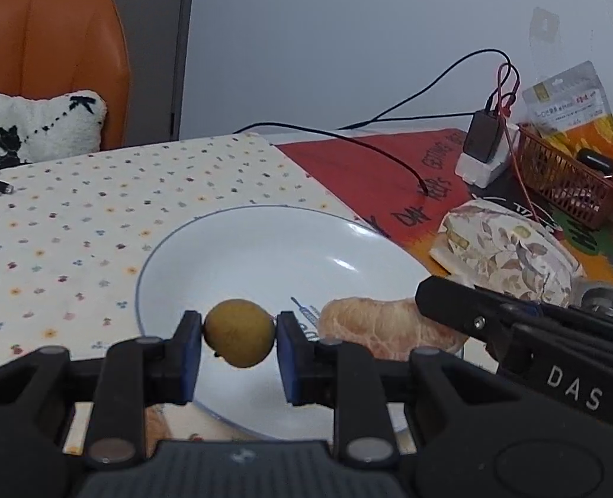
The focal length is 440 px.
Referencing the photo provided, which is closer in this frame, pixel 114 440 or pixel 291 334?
pixel 114 440

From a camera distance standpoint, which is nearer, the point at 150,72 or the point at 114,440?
the point at 114,440

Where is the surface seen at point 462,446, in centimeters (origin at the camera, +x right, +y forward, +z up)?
(2.6, 6.3, -3.1)

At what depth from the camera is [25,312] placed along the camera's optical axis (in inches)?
10.01

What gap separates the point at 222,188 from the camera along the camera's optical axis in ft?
1.444

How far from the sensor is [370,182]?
528mm

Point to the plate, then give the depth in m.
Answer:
(247, 249), 0.334 m

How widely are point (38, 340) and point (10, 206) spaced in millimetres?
171

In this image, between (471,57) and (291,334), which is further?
(471,57)

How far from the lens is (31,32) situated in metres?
0.666

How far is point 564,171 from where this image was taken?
59.0 centimetres

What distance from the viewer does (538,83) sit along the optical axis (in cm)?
64.5

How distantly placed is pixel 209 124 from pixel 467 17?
3.747 feet

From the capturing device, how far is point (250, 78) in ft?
4.501

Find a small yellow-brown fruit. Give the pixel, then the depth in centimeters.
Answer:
(238, 333), 14.9 centimeters

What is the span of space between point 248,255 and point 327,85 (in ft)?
2.999

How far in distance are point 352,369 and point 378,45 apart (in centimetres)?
101.8

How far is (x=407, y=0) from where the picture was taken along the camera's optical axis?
86.0 cm

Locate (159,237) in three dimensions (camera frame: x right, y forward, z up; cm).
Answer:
(-12.2, 35.2, 0.9)
